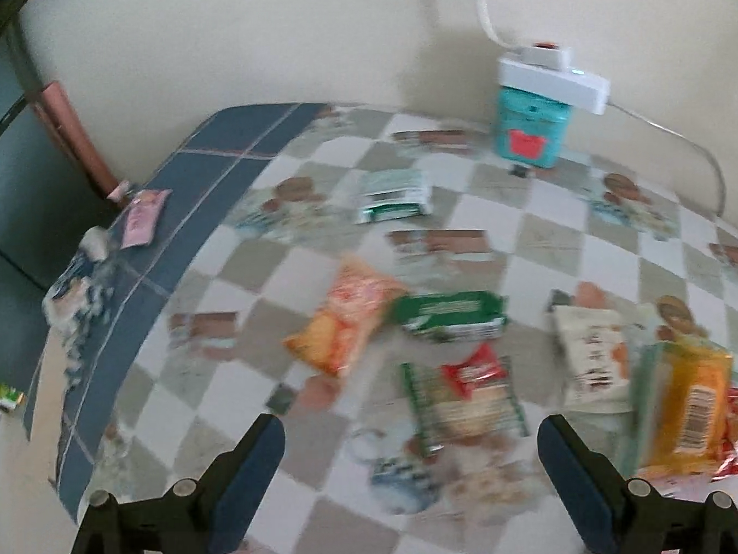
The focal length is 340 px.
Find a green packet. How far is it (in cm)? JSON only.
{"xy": [472, 313], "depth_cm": 22.3}
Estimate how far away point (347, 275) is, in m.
0.249
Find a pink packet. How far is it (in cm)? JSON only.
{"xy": [147, 205], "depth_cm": 33.6}
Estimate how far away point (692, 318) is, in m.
0.252
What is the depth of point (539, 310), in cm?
26.8
